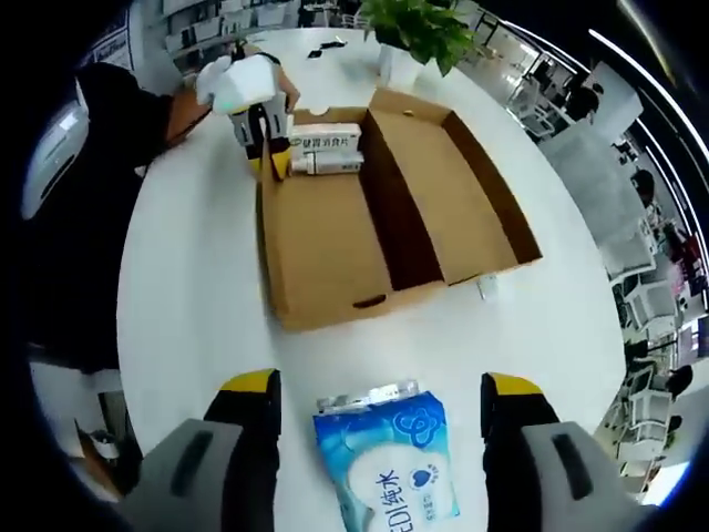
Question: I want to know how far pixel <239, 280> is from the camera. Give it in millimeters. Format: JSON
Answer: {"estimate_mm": 255}

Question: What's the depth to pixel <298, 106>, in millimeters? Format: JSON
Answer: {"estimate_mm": 405}

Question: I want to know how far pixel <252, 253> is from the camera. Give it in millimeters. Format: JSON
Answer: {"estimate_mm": 271}

